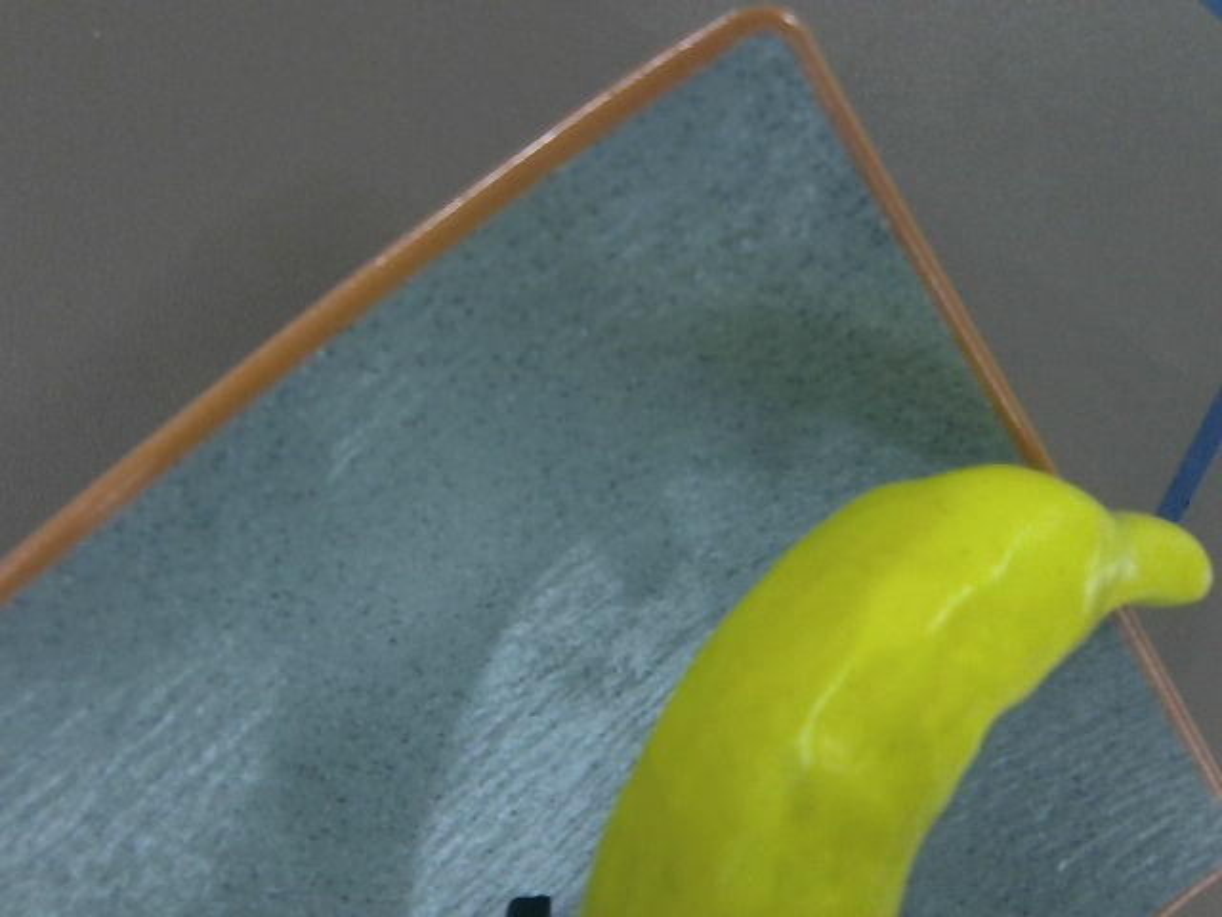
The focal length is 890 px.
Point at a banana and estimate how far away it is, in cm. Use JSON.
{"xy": [825, 725], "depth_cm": 14.2}
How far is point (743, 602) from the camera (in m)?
0.166
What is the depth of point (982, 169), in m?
0.209
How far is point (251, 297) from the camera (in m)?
0.169
